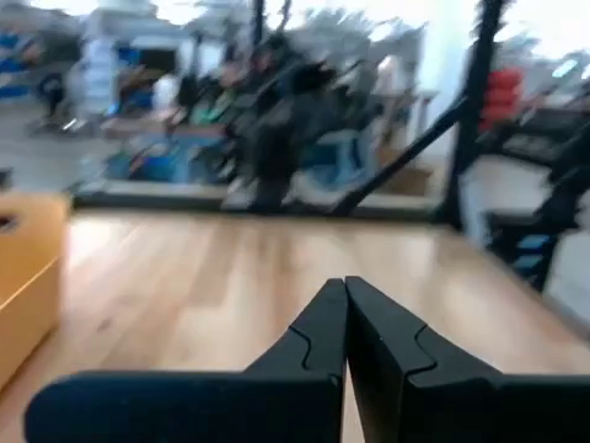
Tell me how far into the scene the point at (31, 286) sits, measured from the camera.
Looks like 33.0 cm.
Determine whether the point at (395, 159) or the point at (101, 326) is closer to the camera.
It looks like the point at (101, 326) is nearer.
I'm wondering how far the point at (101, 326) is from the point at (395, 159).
About 55.3 cm apart.
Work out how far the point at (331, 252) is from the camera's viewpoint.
Somewhere near 61.1 cm.
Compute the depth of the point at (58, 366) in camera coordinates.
Estimated at 34.9 cm.
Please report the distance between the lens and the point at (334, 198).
The point at (334, 198) sits about 77.2 cm away.
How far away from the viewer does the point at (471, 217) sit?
Roughly 71.5 cm from the viewpoint.
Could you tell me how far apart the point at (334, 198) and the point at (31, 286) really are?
Just about 53.9 cm.
